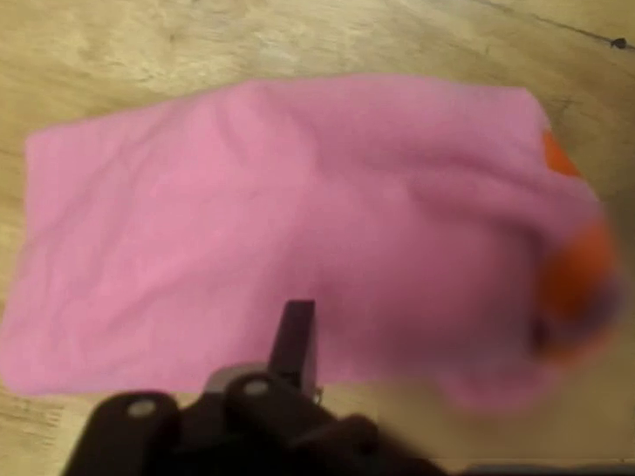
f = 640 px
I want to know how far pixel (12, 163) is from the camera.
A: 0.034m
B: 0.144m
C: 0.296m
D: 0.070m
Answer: C
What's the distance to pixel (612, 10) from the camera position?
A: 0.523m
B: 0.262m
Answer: B
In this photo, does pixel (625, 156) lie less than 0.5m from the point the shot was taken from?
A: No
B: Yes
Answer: B
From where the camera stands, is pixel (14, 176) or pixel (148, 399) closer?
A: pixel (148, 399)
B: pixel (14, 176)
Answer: A
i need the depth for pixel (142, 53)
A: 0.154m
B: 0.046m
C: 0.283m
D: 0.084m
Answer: C
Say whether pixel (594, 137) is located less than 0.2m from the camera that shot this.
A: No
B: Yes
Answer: A
